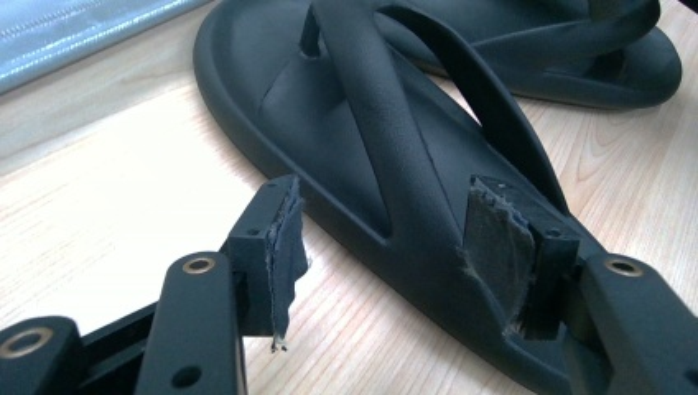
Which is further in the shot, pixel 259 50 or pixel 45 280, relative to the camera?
pixel 259 50

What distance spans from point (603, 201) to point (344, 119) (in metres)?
0.182

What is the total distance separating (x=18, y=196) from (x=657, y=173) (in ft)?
1.257

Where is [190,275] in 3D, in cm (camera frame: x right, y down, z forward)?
(-3.0, 1.5, 6.8)

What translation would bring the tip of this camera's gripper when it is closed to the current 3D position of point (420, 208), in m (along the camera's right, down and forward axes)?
(0.019, 0.002, 0.032)

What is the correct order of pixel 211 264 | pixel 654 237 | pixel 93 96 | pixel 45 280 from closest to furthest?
1. pixel 211 264
2. pixel 45 280
3. pixel 93 96
4. pixel 654 237

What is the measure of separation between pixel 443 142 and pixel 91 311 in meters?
0.177

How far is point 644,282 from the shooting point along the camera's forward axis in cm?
6.4

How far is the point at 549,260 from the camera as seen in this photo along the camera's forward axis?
0.242ft

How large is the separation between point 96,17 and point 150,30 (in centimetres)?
2.6

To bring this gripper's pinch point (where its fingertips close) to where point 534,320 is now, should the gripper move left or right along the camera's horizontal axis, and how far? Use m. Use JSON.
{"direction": "right", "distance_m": 0.031}

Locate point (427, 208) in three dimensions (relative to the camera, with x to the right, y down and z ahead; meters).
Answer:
(0.031, 0.004, 0.144)

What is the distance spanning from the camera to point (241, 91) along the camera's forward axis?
18.0cm

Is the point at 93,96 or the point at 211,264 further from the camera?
the point at 93,96

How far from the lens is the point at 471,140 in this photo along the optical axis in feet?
0.644

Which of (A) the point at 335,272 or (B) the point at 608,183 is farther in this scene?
(B) the point at 608,183

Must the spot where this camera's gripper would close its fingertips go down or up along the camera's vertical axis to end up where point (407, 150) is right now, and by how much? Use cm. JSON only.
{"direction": "up", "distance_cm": 2.1}

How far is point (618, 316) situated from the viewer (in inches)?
2.26

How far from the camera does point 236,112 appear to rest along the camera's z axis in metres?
0.172

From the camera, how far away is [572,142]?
0.253m

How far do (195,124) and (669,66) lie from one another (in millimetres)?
363

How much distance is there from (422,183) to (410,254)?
30mm

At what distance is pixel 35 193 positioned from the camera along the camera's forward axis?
15.1 cm

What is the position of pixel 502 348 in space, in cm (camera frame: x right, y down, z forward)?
(6.4, 6.2, 14.7)

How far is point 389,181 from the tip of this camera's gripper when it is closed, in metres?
0.038

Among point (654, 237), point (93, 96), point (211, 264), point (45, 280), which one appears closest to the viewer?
point (211, 264)

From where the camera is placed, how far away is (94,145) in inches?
6.55
